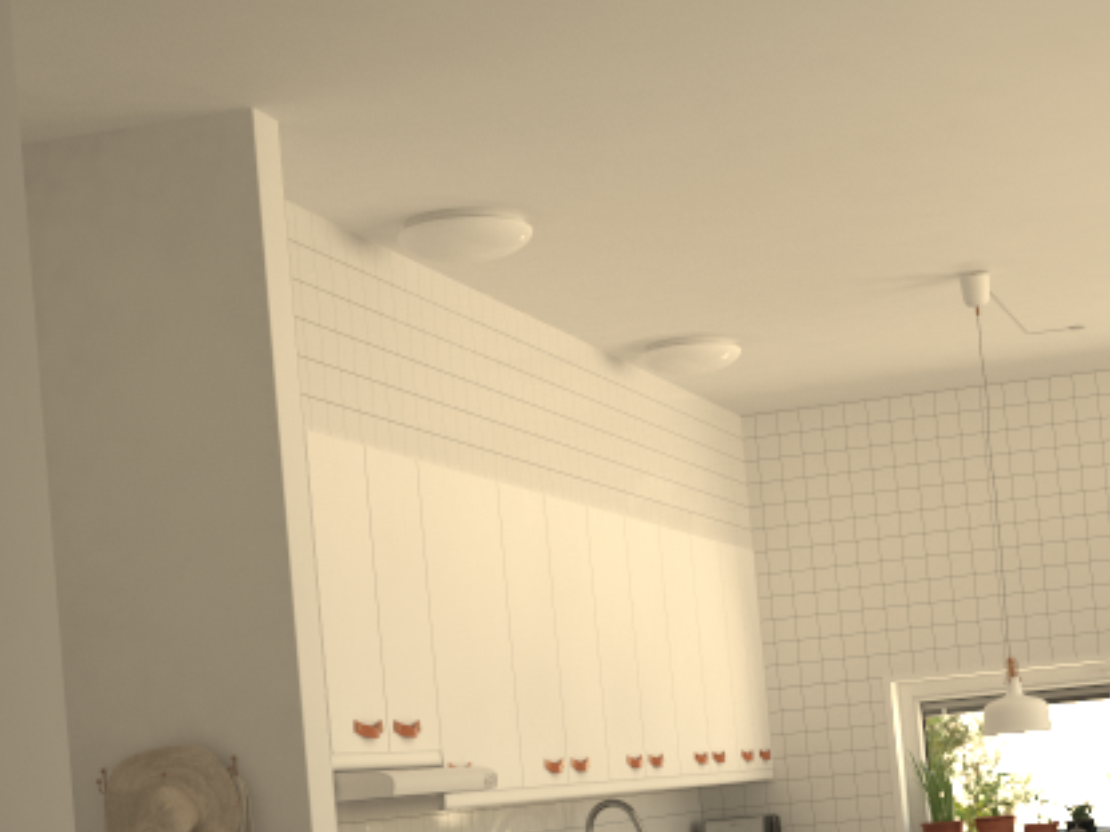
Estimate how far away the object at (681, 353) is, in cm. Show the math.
Endpoints: (634, 357), (741, 353)
Physical size ≈ 37.3 cm
Size in the image = sqrt((741 - 634)^2 + (357 - 353)^2) = 107 px
Focal length ≈ 2370 px
Distance from the camera = focal length * physical size / size in the image = 2370 * 37.3 / 107 = 826.2 cm
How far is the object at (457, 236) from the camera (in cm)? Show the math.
Endpoints: (397, 236), (531, 236)
Physical size ≈ 35.3 cm
Size in the image = 531 - 397 = 134 px
Distance from the camera = focal length * physical size / size in the image = 2370 * 35.3 / 134 = 624.3 cm
